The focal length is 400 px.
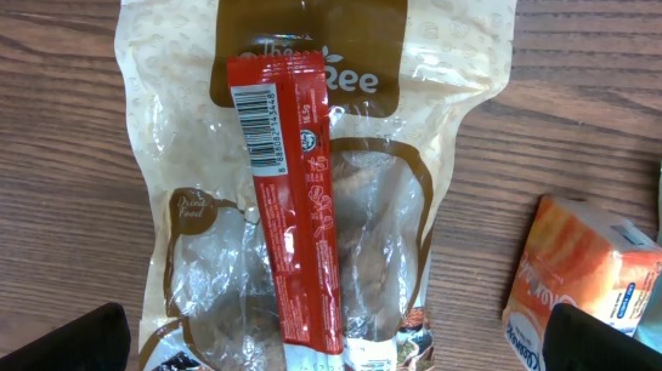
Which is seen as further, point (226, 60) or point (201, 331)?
point (201, 331)

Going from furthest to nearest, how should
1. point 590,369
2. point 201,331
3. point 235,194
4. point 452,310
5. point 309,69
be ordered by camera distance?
1. point 452,310
2. point 201,331
3. point 235,194
4. point 309,69
5. point 590,369

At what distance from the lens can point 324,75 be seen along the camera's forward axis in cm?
13.2

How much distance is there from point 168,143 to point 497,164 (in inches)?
5.65

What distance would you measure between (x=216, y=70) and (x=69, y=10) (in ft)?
0.243

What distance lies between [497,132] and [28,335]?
0.898ft

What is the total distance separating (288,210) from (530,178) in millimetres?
112

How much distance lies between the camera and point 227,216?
0.570 feet

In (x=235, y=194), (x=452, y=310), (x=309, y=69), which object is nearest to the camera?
(x=309, y=69)

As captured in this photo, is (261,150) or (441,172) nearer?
(261,150)

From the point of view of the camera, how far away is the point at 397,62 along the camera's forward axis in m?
0.145

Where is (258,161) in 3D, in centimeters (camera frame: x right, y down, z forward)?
(-2.6, -0.9, 14.2)

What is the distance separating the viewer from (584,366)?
0.239 feet

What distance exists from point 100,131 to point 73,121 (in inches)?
0.49

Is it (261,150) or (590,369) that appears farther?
(261,150)

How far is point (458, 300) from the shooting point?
0.205 m

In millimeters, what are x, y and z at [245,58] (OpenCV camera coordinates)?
(-29, -43, 133)

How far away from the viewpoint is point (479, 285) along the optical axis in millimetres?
201

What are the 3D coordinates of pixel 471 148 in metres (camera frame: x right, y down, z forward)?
(0.063, -0.017, 0.177)

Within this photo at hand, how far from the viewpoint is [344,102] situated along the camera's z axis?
14.1 centimetres

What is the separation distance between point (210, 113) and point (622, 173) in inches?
7.15

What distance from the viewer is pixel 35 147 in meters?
0.183

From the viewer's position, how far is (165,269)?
0.584ft
